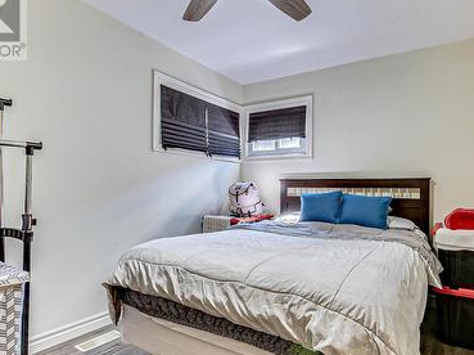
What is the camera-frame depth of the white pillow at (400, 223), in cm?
277.8
